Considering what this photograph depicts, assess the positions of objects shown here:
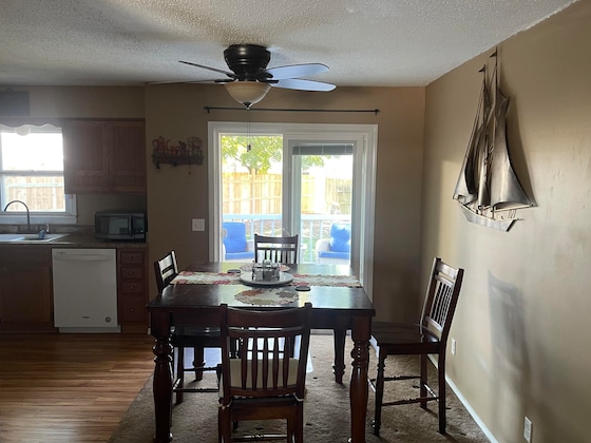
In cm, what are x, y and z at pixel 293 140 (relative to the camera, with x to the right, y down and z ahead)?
(-2, -75, 443)

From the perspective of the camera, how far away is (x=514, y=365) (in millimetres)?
2560

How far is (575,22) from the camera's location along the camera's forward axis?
2.07 m

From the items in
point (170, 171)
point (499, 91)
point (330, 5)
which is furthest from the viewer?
point (170, 171)

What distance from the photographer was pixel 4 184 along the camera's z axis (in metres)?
4.86

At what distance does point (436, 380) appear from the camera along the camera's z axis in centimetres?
358

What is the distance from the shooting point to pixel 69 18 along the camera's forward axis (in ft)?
7.91

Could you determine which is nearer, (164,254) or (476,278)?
(476,278)

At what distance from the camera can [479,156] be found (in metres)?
2.85

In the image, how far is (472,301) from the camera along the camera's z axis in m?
3.18

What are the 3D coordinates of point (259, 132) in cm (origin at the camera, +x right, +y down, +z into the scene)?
(-34, -83, 441)

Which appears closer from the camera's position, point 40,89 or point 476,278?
point 476,278

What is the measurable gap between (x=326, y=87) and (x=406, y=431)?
7.03 ft

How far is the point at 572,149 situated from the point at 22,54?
3.36 metres

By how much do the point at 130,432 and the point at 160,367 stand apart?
2.00 ft

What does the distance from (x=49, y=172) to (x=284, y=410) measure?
12.6ft

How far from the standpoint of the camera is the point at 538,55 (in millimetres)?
2360

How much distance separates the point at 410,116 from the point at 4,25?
3.17 metres

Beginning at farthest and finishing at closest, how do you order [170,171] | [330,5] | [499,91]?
[170,171] > [499,91] > [330,5]

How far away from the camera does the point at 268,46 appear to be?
294 cm

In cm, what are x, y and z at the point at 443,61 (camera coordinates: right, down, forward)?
(102, -110, 332)

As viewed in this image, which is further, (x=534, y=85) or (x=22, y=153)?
(x=22, y=153)

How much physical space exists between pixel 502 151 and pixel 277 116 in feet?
7.37
